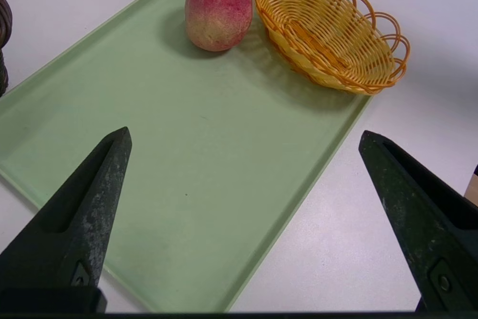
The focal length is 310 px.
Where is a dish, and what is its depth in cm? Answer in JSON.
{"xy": [331, 37], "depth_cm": 35.6}
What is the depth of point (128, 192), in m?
0.272
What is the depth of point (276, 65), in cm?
34.7
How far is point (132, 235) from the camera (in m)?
0.260
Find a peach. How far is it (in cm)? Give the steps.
Position in the image: (217, 12)
Edges: (184, 13), (252, 13)
Size in pixels = 252 - 184 = 68 px
Physical size ≈ 6.6 cm
Distance = focal length · physical size / size in pixels = 310 · 6.6 / 68 = 30.1 cm
